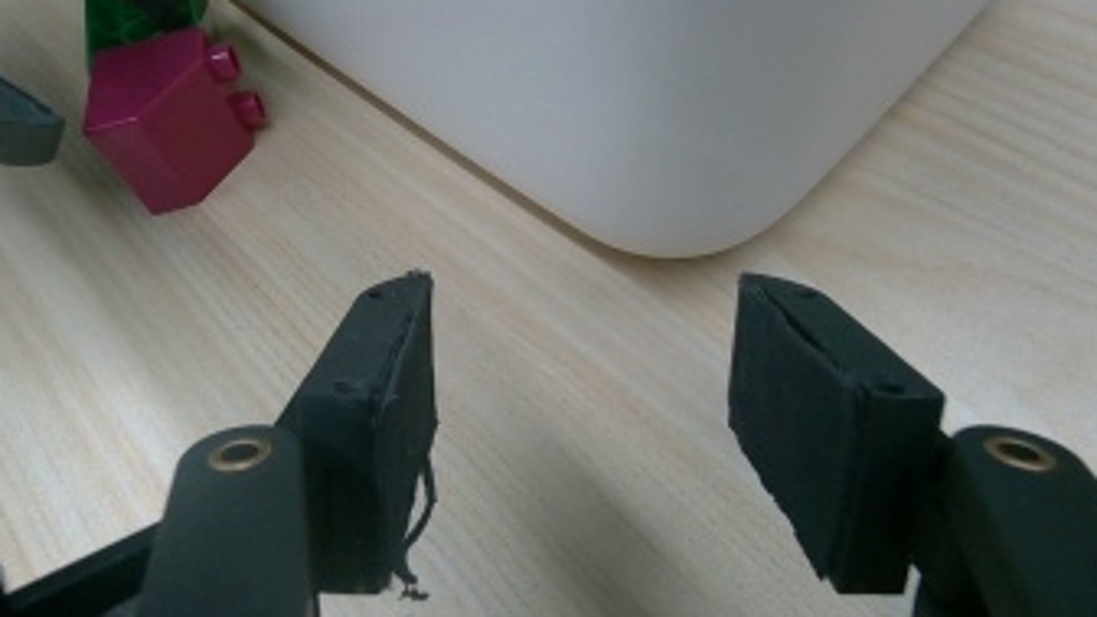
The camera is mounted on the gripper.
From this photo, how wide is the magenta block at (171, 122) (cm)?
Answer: Around 4.1 cm.
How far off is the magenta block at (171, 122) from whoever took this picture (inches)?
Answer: Around 6.9 in.
